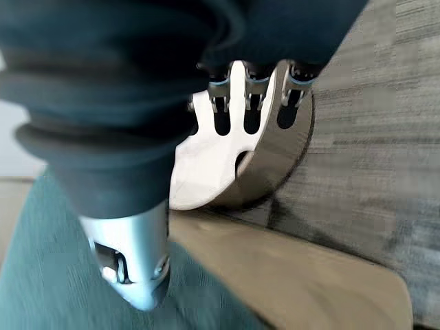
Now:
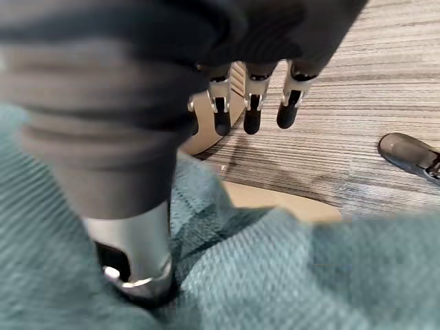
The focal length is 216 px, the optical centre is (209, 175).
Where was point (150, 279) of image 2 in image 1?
on the gripper
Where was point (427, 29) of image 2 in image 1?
out of view
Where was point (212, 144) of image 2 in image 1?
[261, 195]
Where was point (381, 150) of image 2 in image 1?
out of view
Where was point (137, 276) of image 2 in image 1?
on the gripper
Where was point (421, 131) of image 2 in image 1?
out of view
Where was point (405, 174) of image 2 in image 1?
out of view
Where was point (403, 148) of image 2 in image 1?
out of view
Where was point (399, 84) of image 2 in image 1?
out of view
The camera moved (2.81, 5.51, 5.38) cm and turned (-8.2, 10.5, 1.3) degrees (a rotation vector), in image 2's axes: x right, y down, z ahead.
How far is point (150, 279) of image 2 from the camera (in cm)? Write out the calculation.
In image 1: it moves with the camera, so can't triangulate
Depth ≈ 7.6 cm
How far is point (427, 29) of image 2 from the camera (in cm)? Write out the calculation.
In image 1: out of view, so can't triangulate
Depth ≈ 42.1 cm
